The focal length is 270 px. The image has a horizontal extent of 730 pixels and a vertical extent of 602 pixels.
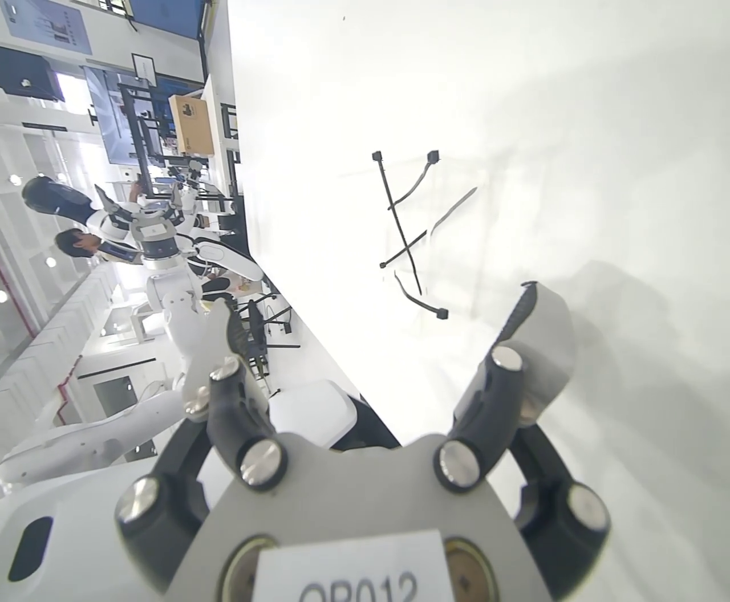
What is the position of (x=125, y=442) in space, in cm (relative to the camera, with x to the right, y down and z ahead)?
(-54.0, 34.6, 55.8)

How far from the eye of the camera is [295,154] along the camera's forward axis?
0.359 metres

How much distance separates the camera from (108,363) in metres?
4.633

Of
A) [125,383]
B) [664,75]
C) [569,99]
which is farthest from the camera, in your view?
[125,383]

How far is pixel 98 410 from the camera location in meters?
4.601

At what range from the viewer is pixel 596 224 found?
0.341ft

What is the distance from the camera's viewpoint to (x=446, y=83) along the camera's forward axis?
0.491 ft

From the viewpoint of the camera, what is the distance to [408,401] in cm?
22.8

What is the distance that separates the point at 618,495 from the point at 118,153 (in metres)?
5.883

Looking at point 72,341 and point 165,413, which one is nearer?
point 165,413

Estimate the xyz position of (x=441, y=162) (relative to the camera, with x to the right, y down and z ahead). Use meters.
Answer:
(0.046, -0.078, 0.162)

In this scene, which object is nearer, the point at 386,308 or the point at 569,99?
the point at 569,99

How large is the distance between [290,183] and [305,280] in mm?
153

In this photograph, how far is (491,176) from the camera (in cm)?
13.7

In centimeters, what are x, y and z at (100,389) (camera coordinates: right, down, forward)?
(-493.0, 188.8, 461.8)

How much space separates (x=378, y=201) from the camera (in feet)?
0.729

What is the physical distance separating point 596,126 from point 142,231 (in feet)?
2.296

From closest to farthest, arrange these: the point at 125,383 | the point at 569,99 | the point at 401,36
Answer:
1. the point at 569,99
2. the point at 401,36
3. the point at 125,383

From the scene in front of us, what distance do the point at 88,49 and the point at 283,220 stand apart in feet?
18.914

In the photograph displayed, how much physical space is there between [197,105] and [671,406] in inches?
84.97

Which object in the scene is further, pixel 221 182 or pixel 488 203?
pixel 221 182

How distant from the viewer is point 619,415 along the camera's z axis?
10.6 cm

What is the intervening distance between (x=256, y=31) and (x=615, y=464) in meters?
0.647
